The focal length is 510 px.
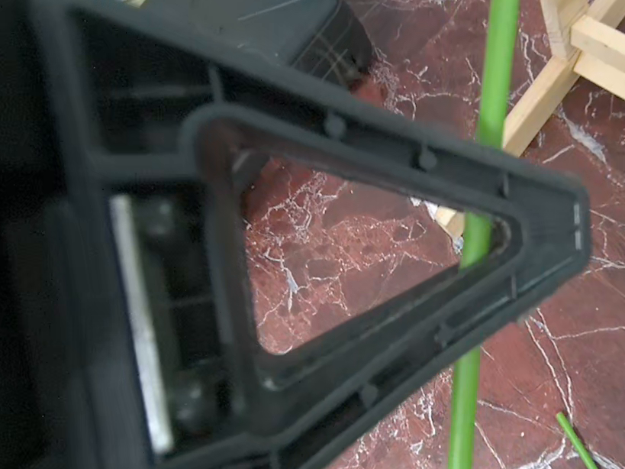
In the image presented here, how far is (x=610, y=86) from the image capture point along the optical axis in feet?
0.963

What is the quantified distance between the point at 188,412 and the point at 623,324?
271 millimetres

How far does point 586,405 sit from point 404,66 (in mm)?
272

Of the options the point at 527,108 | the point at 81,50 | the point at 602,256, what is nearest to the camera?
the point at 81,50

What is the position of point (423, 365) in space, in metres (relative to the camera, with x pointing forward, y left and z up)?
(0.078, -0.018, -0.019)

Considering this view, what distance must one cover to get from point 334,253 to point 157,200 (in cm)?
32.2

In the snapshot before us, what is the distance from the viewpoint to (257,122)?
6.9 centimetres

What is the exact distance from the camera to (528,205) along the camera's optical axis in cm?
8.4

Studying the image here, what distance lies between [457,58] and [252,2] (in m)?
0.157

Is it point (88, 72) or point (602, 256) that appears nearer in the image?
point (88, 72)

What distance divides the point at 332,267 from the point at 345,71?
0.460 feet

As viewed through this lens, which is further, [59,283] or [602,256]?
[602,256]

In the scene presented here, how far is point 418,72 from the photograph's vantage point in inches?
15.70

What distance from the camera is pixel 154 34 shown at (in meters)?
0.064

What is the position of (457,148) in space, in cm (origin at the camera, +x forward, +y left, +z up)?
(7.9, -2.3, 1.3)

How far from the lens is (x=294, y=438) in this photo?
0.236 ft

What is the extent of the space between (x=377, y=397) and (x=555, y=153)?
29.1 centimetres

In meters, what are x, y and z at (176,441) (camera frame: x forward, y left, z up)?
(0.066, 0.015, -0.023)

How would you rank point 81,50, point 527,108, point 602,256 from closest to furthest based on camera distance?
point 81,50, point 602,256, point 527,108

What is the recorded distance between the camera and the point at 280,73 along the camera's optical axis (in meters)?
0.070

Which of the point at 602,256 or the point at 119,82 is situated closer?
the point at 119,82

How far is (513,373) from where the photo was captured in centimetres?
28.4

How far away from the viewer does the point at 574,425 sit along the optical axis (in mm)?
256
